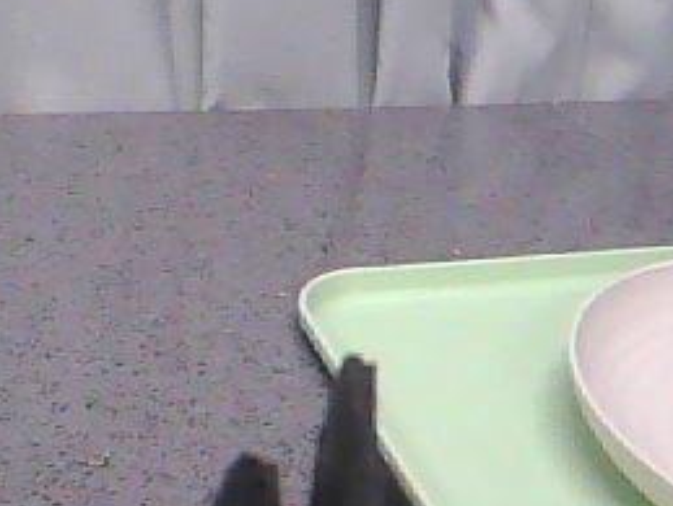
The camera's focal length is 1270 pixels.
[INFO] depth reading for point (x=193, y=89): 74 cm
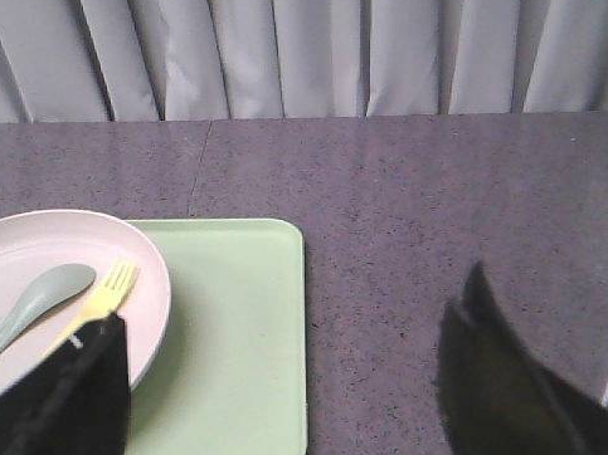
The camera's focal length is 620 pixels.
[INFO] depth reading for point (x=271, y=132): 74 cm
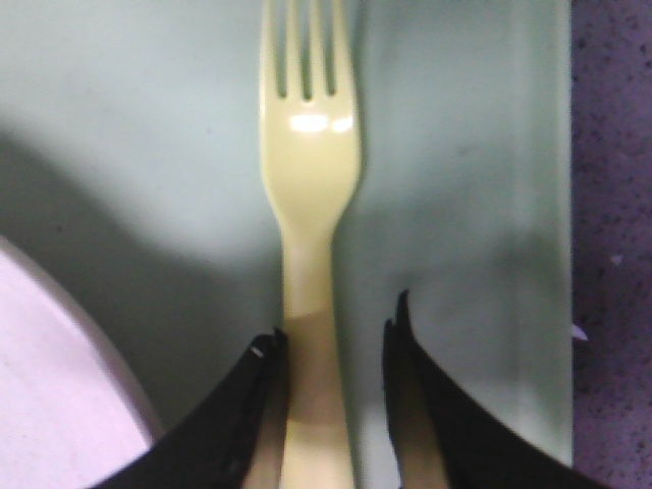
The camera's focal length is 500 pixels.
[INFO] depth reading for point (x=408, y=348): 10 cm
